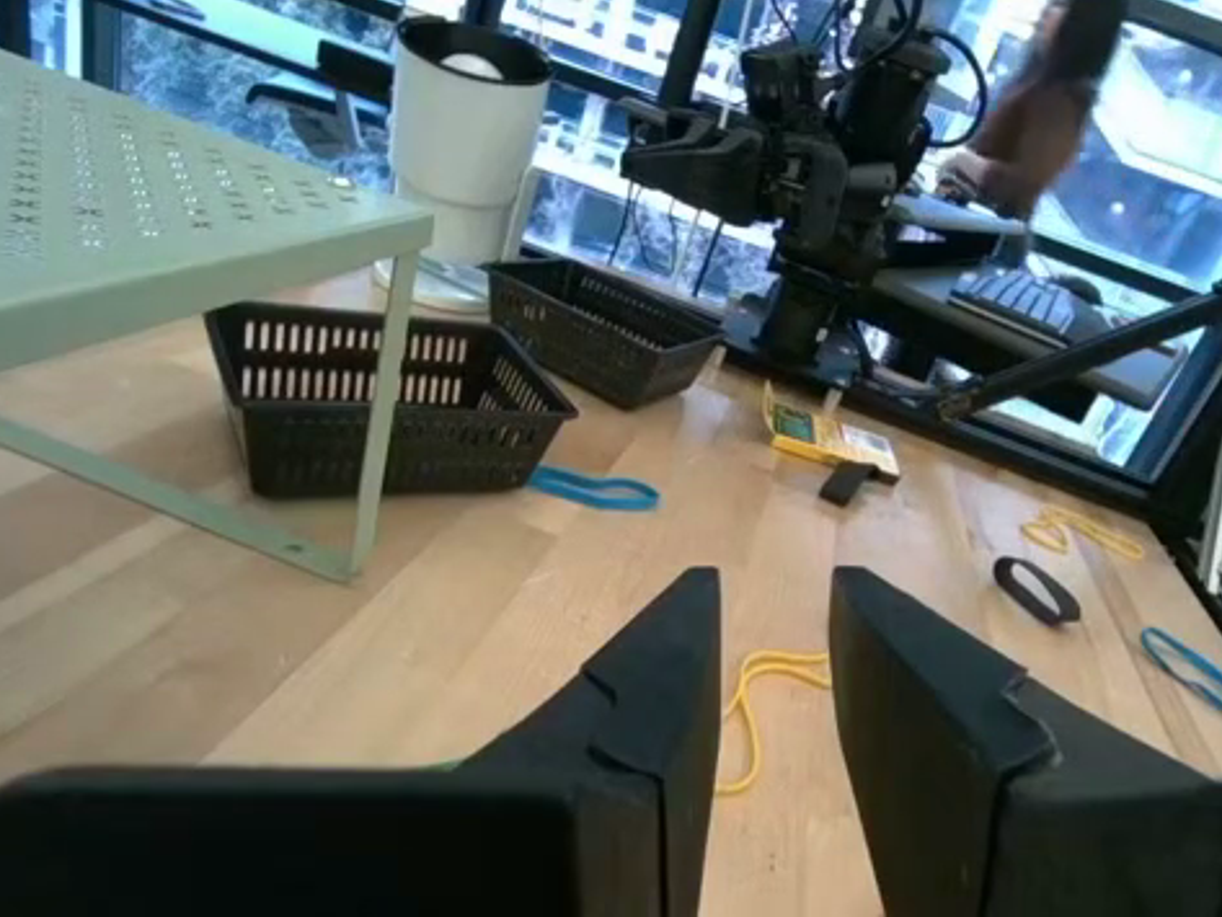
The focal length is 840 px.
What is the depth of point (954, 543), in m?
0.564
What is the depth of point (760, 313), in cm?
80.1
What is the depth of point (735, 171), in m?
0.539
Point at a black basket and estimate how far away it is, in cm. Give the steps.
Pixel: (611, 337)
Opposite edges: (488, 275), (694, 378)
Apparent size = √((694 - 488)² + (378 - 275)²) = 230 px
True size ≈ 16.3 cm
Depth = focal length × true size / apparent size = 840 × 16.3 / 230 = 59.5 cm
